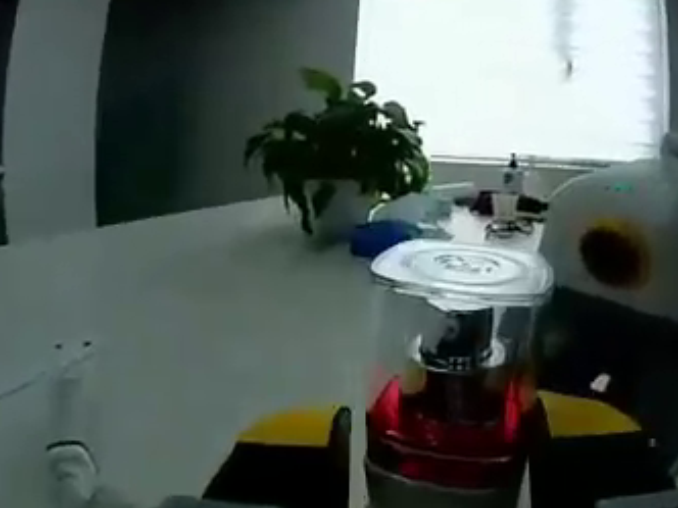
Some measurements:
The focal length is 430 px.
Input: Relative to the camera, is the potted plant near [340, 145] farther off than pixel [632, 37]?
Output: no
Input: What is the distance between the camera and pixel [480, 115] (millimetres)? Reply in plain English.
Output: The depth of pixel [480, 115] is 2170 millimetres.
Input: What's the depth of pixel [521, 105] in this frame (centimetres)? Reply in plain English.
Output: The camera is separated from pixel [521, 105] by 206.1 centimetres.
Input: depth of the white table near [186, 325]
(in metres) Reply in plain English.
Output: Relative to the camera, the white table near [186, 325] sits at a depth of 0.463 metres.
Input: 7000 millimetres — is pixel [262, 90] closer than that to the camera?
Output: yes
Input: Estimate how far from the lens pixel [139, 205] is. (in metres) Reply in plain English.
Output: The range from the camera to pixel [139, 205] is 3.330 metres.
